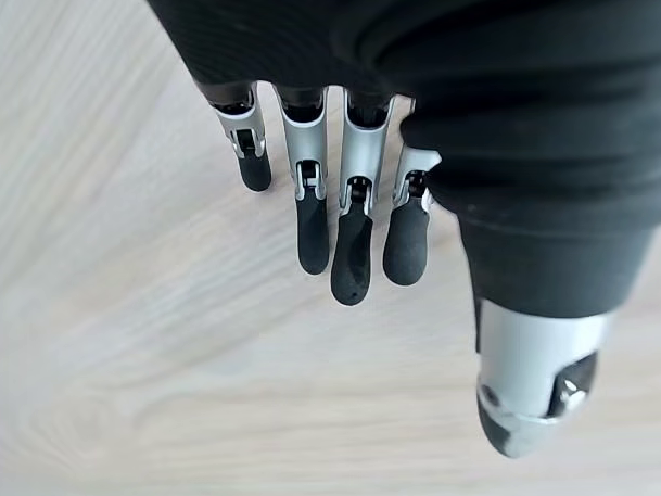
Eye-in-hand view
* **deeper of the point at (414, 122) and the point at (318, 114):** The point at (318, 114).
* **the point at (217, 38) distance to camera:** 3.1 inches.
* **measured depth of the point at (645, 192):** 1.9 inches.
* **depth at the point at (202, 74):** 3.7 inches.
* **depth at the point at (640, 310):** 5.7 inches.
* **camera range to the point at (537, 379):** 2.5 inches.
